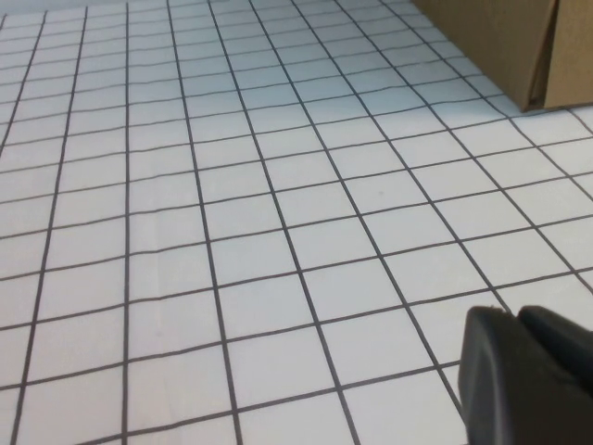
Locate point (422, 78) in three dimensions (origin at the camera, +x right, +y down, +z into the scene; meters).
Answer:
(0.111, -0.127, 0.474)

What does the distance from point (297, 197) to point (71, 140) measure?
0.610 ft

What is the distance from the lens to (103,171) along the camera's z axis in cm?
39.1

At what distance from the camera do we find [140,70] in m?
0.51

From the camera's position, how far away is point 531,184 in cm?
35.9

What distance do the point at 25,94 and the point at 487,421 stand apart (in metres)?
0.49

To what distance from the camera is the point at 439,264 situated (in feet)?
1.02

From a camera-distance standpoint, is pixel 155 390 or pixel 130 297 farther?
pixel 130 297

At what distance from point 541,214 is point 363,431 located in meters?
0.18

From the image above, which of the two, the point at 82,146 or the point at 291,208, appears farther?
the point at 82,146

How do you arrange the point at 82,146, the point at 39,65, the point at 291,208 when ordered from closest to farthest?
1. the point at 291,208
2. the point at 82,146
3. the point at 39,65

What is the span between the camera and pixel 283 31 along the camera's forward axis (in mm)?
563

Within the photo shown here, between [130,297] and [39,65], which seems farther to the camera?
[39,65]

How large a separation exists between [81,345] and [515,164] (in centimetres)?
28.9

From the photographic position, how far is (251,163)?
391 mm

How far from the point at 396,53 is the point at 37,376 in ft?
1.31

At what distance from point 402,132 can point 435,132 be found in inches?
0.91

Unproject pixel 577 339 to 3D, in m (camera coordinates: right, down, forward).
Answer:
(0.051, 0.019, 0.100)

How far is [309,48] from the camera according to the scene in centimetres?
52.8

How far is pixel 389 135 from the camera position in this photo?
409 mm

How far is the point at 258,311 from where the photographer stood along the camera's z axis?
28.9 centimetres

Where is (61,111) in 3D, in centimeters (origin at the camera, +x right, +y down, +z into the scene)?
(-18.5, -9.5, 45.8)

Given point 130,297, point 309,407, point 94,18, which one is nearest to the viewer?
point 309,407
